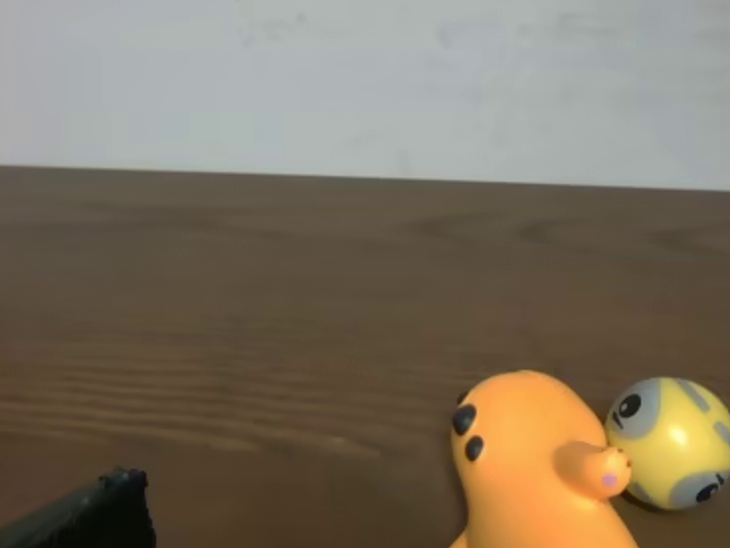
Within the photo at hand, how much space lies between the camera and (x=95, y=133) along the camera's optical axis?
0.645 metres

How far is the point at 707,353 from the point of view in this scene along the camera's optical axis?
373 millimetres

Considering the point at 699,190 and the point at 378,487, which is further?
the point at 699,190

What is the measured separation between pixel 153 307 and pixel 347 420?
17.4 centimetres

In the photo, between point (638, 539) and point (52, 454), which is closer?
point (638, 539)

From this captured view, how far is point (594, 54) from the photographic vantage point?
53.5 centimetres

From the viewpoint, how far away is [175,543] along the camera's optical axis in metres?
0.289

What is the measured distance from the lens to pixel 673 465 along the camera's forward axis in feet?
0.829

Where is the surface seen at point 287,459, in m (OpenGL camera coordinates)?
(-0.037, -0.092, -0.325)

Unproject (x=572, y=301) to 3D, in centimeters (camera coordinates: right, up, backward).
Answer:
(14.4, -1.9, -42.9)

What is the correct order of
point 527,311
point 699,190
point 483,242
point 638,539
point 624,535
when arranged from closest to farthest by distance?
point 624,535
point 638,539
point 527,311
point 483,242
point 699,190

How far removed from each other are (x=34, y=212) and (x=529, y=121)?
436 millimetres

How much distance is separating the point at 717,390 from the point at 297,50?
1.424 ft

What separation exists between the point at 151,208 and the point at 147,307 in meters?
0.161

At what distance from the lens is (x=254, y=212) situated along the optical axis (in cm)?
56.8

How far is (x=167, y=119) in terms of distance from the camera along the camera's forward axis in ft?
2.057

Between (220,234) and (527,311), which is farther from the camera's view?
(220,234)

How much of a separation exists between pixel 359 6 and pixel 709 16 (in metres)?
0.294

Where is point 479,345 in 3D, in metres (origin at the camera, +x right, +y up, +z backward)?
(0.072, -0.044, -0.394)

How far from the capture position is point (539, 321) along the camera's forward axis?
41.1cm

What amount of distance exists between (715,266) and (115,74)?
1.770 feet

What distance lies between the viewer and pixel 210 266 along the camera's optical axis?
0.491m

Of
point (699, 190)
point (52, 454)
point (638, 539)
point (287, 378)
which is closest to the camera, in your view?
point (638, 539)
